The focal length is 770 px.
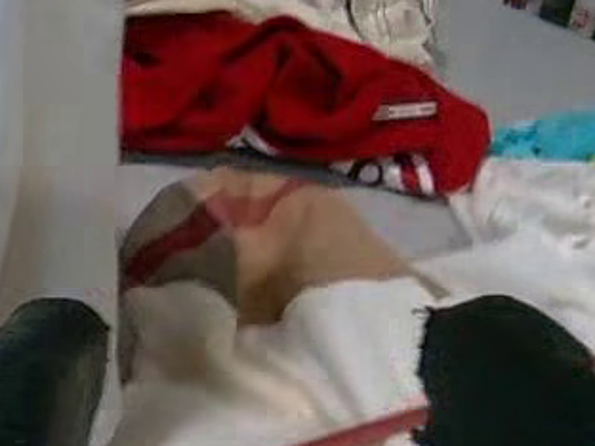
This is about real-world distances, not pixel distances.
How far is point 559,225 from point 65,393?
1.268ft

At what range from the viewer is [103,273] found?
213 millimetres

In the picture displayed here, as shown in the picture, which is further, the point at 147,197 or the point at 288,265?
the point at 147,197

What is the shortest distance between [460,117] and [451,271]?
150 mm

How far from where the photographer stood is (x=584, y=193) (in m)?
0.452

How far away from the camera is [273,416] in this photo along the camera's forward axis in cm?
27.4

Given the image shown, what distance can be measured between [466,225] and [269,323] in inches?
6.71

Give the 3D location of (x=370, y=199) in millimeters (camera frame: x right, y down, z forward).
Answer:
(43, -14, 470)

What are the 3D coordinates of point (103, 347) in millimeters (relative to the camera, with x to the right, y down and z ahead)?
(-26, 17, 101)

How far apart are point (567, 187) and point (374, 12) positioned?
0.701 ft

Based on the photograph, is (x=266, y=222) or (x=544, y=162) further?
(x=544, y=162)

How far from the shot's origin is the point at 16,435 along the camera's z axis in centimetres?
6.5

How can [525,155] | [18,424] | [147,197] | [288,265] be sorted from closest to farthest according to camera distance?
[18,424] → [288,265] → [147,197] → [525,155]

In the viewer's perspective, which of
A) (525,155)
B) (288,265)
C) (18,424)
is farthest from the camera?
(525,155)

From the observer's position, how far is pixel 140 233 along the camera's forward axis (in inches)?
14.06

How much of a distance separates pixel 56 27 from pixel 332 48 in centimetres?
29.6

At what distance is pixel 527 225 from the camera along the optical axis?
426 mm

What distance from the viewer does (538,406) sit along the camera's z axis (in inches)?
3.07

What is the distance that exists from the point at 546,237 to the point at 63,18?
303mm

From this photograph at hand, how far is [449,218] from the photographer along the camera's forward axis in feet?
1.527

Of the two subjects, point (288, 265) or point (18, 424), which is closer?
point (18, 424)

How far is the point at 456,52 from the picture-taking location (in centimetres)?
75.8

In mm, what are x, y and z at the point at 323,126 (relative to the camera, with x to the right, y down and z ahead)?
(13, -54, 442)
